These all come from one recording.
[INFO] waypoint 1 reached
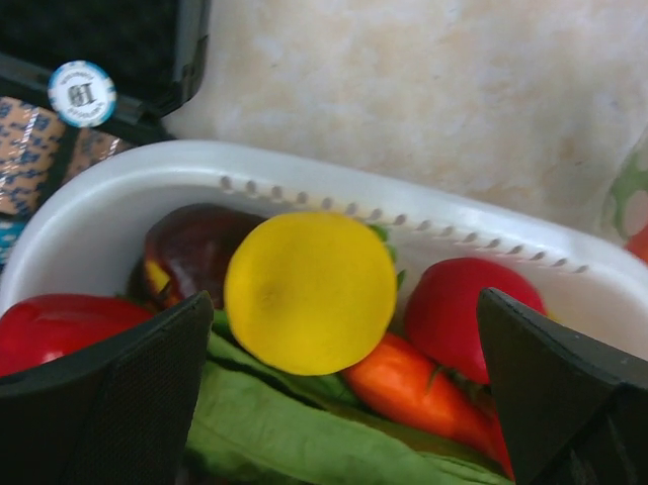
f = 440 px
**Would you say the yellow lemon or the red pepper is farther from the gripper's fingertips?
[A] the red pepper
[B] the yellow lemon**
A

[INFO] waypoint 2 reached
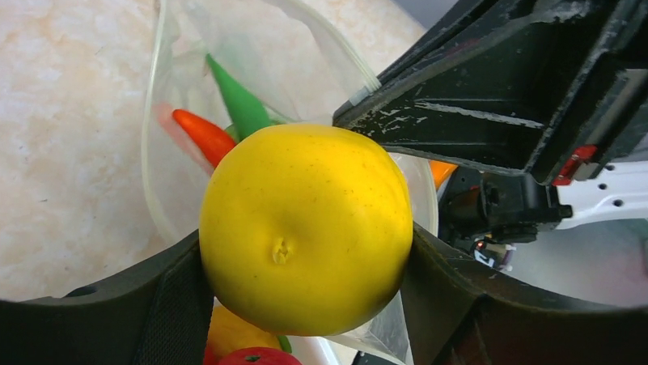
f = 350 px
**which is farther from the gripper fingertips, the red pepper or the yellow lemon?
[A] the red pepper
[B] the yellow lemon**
A

